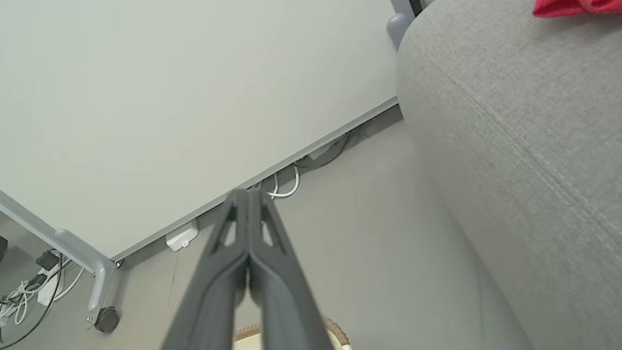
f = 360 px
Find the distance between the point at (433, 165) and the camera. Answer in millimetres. Roughly 428 mm.
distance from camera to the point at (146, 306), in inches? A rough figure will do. Approximately 33 in.
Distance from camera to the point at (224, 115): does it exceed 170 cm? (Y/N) N
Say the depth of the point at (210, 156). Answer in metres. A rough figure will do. I'd say 0.81 m.
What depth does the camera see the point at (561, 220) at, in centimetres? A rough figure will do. Roughly 22 cm from the viewpoint.
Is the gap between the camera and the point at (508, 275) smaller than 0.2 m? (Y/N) N
